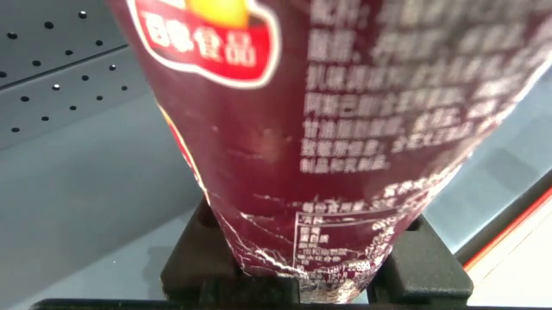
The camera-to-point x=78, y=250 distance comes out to 8 in.
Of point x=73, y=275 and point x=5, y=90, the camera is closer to point x=73, y=275.
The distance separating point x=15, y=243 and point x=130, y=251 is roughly 3 in.
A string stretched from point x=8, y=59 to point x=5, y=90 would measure 1 in.
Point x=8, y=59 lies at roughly 8 in from the camera.
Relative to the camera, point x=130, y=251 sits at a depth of 8 in.
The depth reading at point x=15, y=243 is 8 in.
